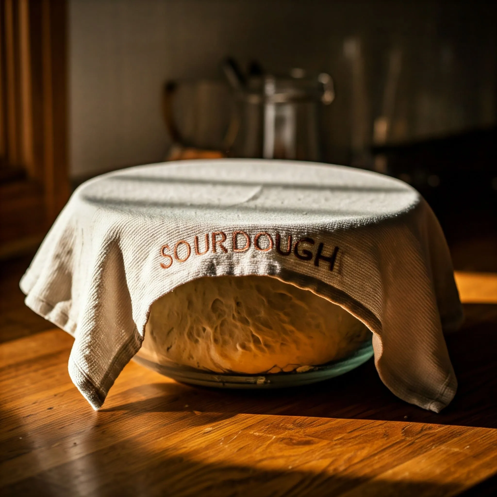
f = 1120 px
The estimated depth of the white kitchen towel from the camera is 84.7 cm.
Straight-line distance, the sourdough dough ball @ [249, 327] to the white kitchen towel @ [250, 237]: 7.8 cm.
